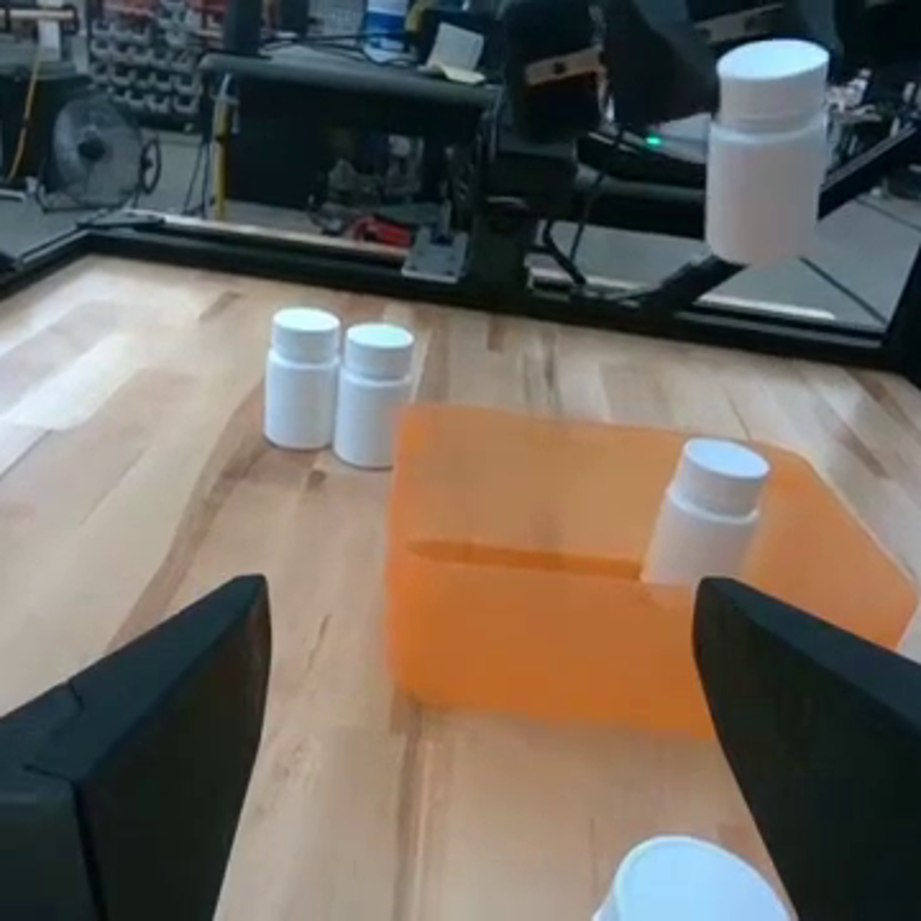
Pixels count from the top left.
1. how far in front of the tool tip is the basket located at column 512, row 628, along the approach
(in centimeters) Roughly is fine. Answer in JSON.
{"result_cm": 15}
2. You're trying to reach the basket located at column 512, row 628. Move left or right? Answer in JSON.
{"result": "right"}
